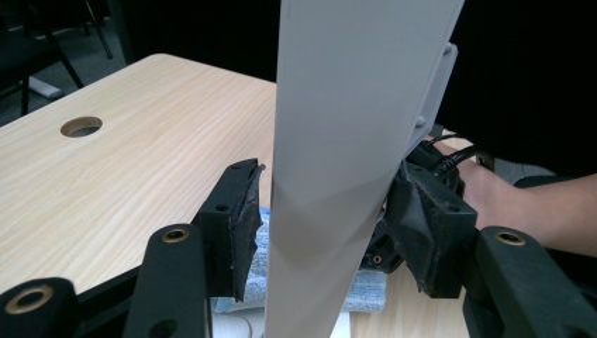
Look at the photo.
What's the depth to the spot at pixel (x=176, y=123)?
17.1 inches
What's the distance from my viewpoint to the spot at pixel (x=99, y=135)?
15.8 inches
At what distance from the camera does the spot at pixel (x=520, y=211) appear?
9.1 inches
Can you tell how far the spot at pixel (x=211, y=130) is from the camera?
16.9 inches
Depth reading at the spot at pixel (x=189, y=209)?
12.8 inches
